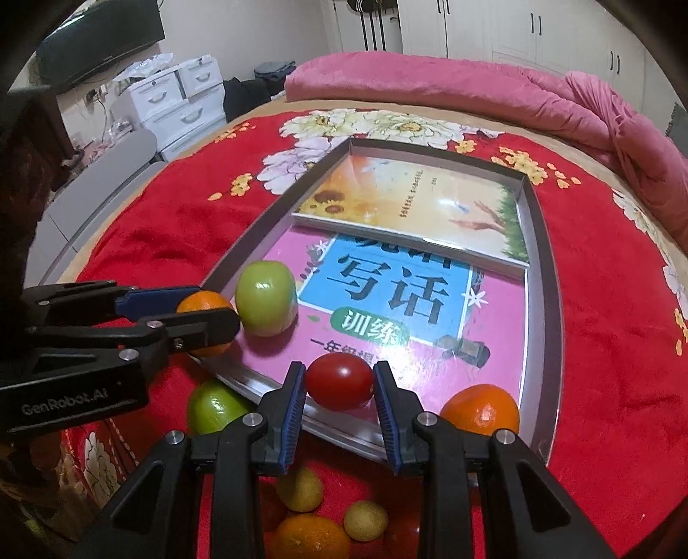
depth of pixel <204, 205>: 26.4 cm
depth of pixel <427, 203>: 22.2 cm
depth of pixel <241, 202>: 26.0 cm
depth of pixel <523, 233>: 19.0 cm
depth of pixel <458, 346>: 14.9 cm
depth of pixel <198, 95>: 91.4 cm
